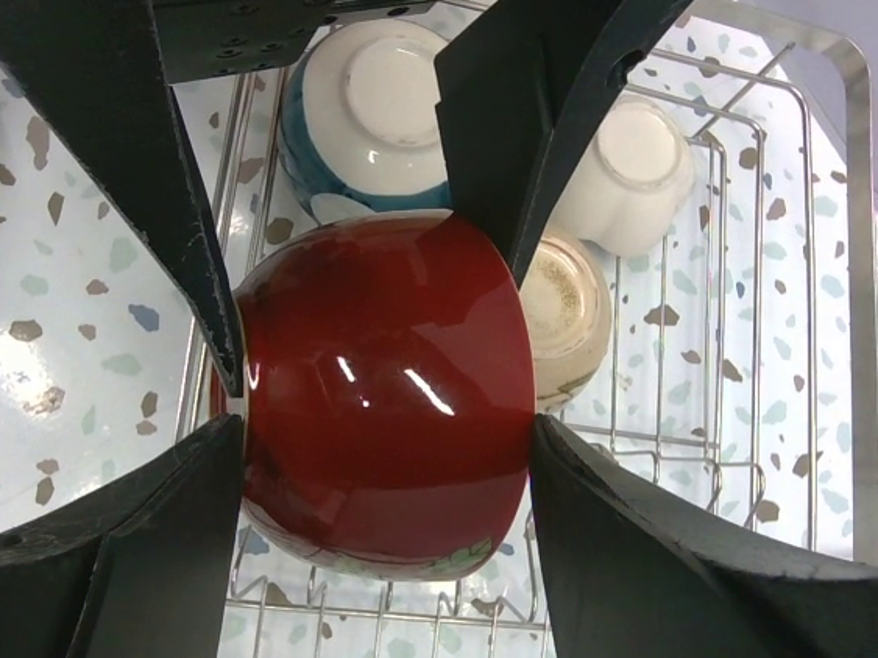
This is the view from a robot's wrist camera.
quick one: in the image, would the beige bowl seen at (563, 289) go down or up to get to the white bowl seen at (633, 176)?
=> up
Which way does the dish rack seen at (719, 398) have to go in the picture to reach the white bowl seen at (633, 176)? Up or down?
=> up
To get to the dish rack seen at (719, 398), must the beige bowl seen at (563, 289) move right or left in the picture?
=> right
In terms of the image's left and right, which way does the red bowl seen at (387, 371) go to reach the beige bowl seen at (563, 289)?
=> right
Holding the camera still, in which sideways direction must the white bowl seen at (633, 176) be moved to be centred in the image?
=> left
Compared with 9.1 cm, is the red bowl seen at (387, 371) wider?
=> no
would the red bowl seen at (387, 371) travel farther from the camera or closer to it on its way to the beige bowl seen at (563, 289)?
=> farther
